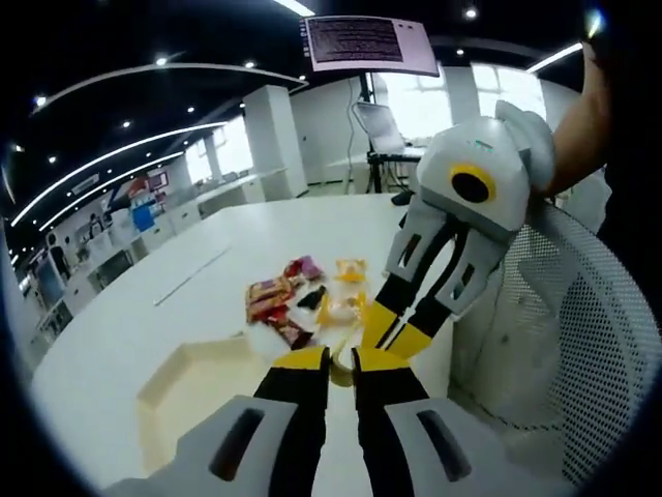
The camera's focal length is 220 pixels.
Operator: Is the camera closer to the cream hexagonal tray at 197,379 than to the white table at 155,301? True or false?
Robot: True
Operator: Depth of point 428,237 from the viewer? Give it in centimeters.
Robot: 14 centimeters
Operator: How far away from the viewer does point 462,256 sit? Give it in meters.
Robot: 0.13 meters
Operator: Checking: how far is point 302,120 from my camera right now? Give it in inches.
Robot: 170 inches
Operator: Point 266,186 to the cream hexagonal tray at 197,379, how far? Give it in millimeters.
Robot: 4378 millimeters
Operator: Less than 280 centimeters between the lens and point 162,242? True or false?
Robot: True
